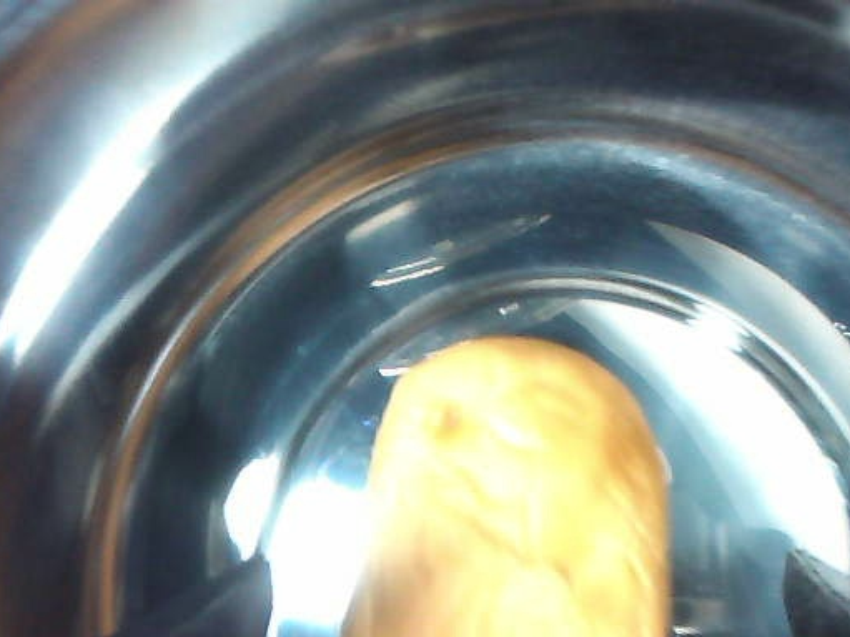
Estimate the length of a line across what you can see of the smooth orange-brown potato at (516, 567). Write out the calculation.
True size ~ 4.2 cm
Endpoints: (366, 567), (667, 567)
Size in pixels = 667 - 366 = 301 px
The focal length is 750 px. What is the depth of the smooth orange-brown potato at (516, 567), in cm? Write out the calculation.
Depth = focal length * true size / size in pixels = 750 * 4.2 / 301 = 10.5 cm
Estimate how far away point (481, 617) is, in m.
0.10
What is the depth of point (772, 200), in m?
0.13
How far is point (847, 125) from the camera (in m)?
0.11
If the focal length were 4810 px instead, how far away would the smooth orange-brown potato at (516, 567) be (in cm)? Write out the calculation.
Depth = focal length * true size / size in pixels = 4810 * 4.2 / 301 = 67.1 cm
